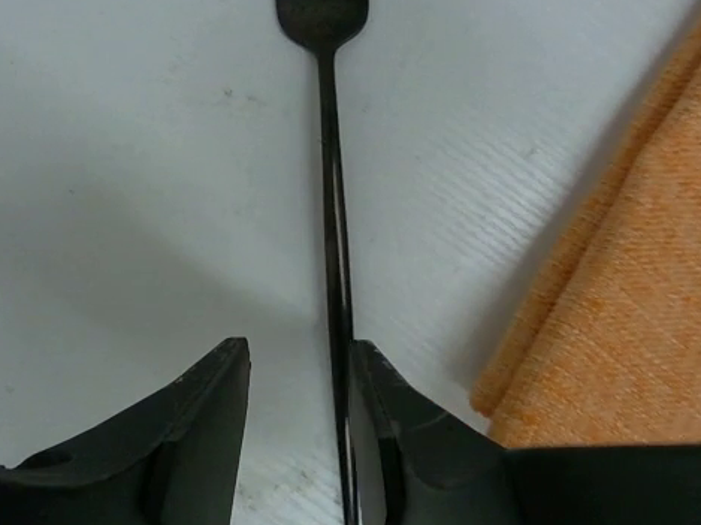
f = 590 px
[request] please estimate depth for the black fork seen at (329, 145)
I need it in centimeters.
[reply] Around 16.7 centimeters
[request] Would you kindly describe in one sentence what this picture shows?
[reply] A dark, long-handled utensil lies between two black gripper fingers on a pale surface, with a folded orange cloth to the right.
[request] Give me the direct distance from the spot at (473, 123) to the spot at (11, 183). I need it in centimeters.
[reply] Around 13.6 centimeters
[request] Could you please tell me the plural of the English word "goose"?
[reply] The plural of "goose" is "geese".
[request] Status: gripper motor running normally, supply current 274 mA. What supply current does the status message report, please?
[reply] The reported supply current is 274 mA.
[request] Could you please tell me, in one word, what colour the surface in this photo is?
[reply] White
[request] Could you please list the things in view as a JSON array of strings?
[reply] ["dark long-handled utensil", "orange cloth", "black gripper fingers"]
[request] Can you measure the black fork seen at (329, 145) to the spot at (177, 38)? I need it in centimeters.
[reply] Around 5.4 centimeters
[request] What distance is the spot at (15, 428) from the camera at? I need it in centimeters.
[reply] Around 17.2 centimeters
